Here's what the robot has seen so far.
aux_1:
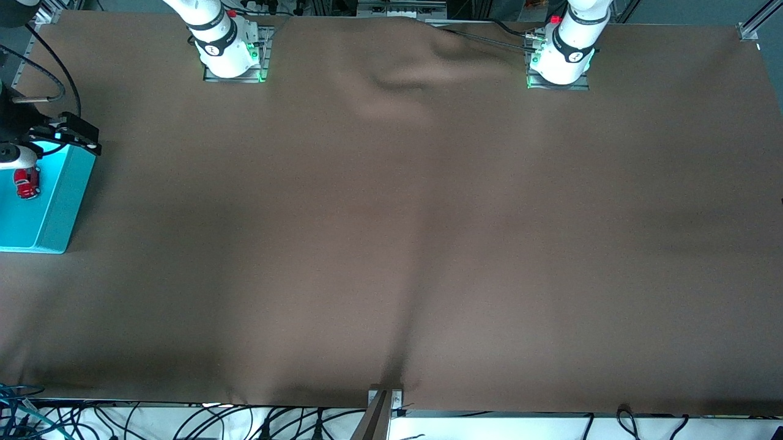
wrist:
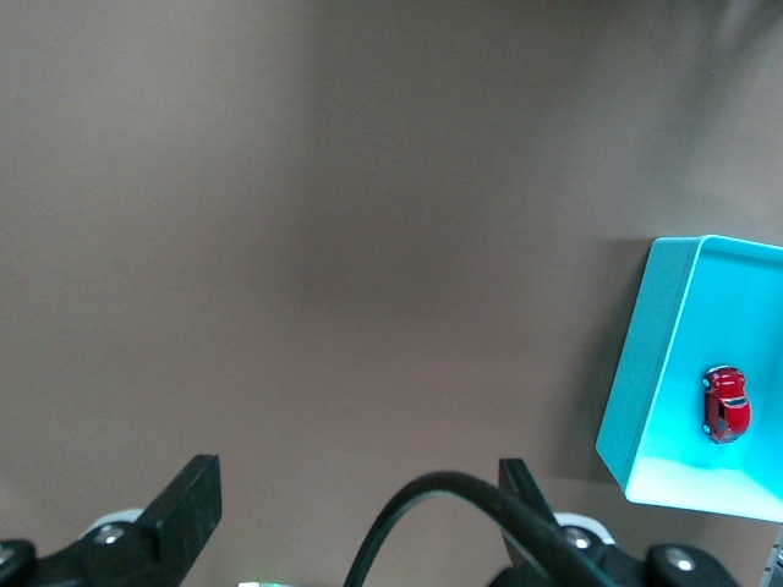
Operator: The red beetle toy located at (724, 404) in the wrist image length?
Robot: 9.7 cm
